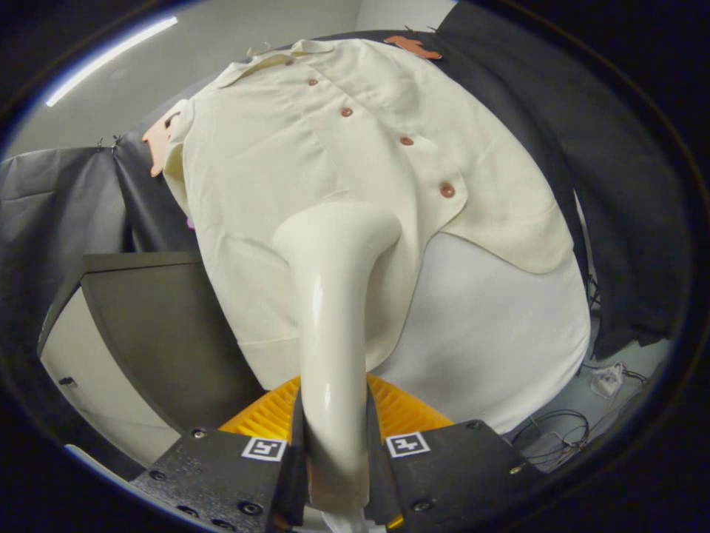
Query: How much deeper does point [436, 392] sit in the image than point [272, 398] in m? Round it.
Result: 0.09 m
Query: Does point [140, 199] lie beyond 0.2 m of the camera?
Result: yes
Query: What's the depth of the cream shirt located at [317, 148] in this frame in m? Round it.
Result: 0.22 m
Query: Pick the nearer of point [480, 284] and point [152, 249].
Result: point [480, 284]
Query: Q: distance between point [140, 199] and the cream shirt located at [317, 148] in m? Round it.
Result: 0.79 m
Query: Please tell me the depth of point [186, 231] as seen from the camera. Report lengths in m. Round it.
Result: 0.58 m
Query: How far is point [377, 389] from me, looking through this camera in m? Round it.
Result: 0.12 m
